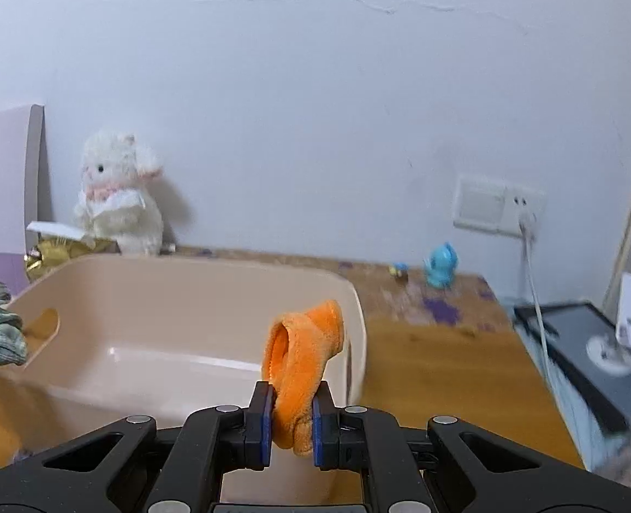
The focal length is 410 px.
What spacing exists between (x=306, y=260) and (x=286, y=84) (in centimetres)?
29.9

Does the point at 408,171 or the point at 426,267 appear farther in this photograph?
the point at 426,267

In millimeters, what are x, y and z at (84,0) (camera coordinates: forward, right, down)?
(552, -411, -487)

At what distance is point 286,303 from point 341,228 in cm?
33.0

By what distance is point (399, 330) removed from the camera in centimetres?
51.7

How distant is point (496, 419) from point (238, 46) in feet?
2.084

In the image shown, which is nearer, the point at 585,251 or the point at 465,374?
the point at 465,374

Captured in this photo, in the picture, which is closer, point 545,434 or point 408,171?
point 545,434

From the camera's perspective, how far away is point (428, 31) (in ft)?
1.857

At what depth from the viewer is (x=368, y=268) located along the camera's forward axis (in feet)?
2.263

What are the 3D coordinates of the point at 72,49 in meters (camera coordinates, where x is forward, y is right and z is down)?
(0.589, -0.441, -0.400)

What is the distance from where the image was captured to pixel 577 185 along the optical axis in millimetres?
635

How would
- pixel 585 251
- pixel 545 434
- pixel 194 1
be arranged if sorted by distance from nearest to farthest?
pixel 545 434, pixel 194 1, pixel 585 251

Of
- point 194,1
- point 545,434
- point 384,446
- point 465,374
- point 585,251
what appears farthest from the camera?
point 585,251

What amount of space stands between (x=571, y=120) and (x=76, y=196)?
0.936 meters

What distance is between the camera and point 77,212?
58.4 cm

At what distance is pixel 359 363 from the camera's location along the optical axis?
26.3cm

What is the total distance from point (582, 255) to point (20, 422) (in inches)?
35.01

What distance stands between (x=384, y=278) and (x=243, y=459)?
0.582m

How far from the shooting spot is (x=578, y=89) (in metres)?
0.570

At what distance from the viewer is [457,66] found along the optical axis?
584 millimetres

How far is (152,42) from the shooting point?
59.0cm

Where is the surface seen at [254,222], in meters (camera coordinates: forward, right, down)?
(0.708, -0.106, -0.061)
